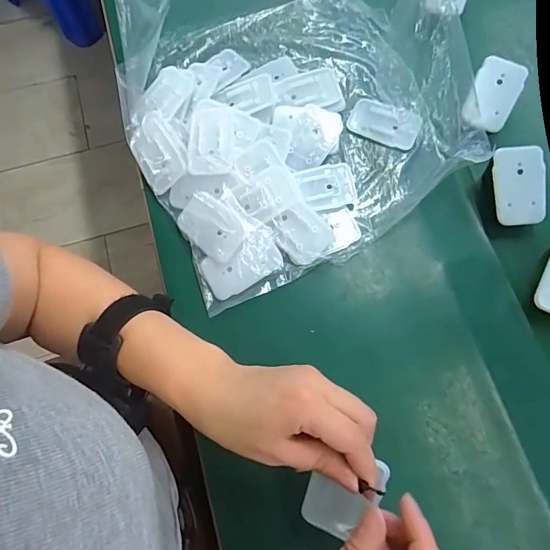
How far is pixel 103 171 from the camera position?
1.198 meters

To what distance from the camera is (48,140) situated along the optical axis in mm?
1225

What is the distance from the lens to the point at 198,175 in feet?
1.290

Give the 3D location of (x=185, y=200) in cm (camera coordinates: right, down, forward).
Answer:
(-8.5, -7.1, 40.0)

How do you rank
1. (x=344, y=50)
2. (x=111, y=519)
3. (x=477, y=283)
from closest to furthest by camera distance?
(x=111, y=519) → (x=477, y=283) → (x=344, y=50)

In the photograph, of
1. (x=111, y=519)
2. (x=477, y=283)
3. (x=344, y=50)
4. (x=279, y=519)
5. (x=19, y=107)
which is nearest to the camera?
(x=111, y=519)

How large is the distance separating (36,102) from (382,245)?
4.241ft

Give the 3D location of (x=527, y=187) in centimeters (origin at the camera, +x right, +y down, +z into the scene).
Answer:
(22.1, -7.6, 36.6)

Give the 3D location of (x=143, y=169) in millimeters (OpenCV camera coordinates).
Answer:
(-126, -102, 403)

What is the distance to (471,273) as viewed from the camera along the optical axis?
37.0cm

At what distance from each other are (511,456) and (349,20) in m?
0.448

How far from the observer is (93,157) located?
1.210m

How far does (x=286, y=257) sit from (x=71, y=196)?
1.035 m

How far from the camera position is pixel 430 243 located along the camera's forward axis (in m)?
0.384

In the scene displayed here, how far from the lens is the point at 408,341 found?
36.1 cm

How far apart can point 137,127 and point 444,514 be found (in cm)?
42.9

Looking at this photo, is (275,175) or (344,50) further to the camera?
(344,50)

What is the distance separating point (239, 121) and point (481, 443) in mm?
355

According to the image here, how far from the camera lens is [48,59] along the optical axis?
4.292 ft

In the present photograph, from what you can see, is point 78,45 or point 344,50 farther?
point 78,45

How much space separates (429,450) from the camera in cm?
33.3

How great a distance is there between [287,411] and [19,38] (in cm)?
161.3

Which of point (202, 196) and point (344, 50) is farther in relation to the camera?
point (344, 50)
